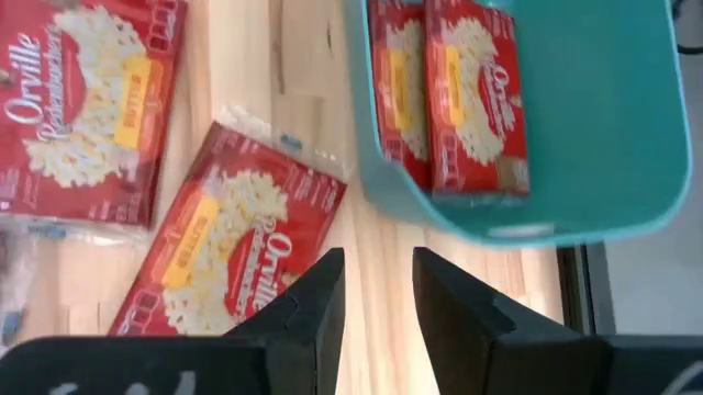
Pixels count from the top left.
From the viewpoint of this photo, the basket at 615,143 is 246 millimeters away.
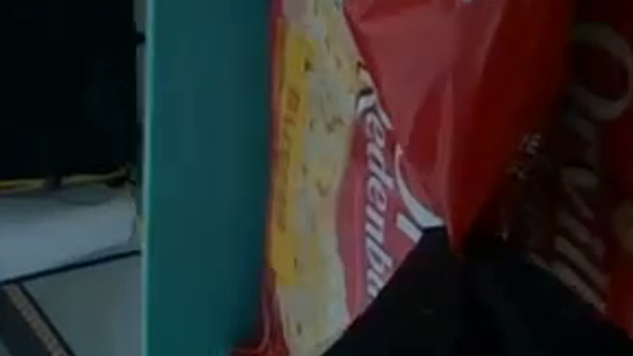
From the viewpoint of this photo, the held bag at 412,71 is 99 millimeters away.
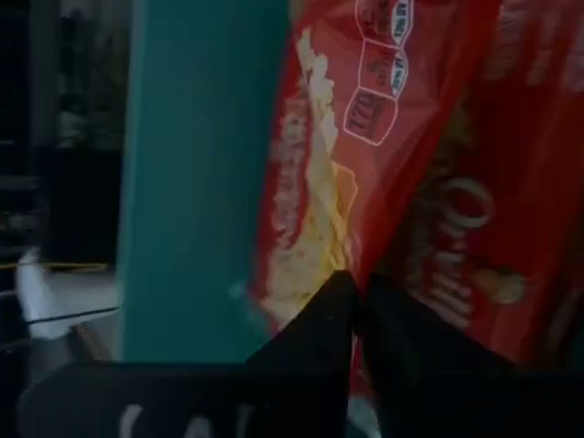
From the viewpoint of this photo, point 487,57 is 98 millimeters away.
